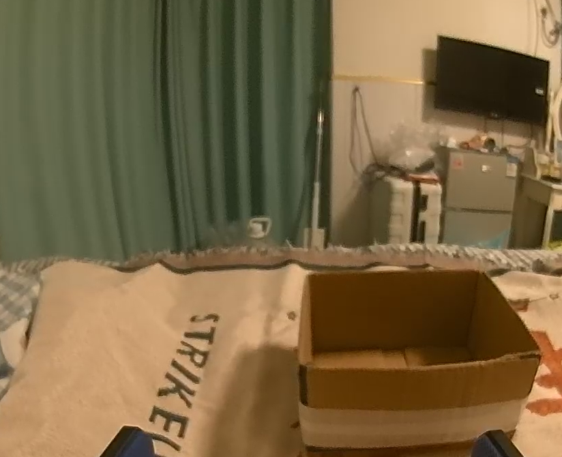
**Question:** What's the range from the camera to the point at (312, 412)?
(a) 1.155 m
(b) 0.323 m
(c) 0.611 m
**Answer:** b

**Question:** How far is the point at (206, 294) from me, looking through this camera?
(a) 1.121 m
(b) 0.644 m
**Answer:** b

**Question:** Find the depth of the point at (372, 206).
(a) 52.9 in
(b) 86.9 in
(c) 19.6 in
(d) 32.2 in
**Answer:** b

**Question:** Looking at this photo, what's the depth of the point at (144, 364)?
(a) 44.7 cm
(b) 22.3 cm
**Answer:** a

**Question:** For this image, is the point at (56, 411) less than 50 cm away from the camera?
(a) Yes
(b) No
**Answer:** a

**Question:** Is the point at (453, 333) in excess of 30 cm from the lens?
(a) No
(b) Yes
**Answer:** b

